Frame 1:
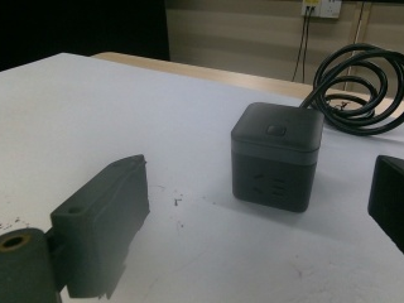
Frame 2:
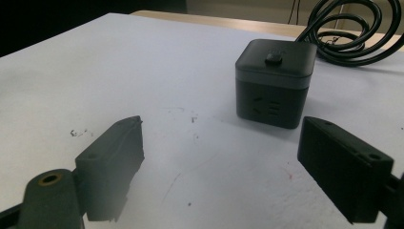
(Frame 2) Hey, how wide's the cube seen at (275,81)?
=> 5.7 centimeters
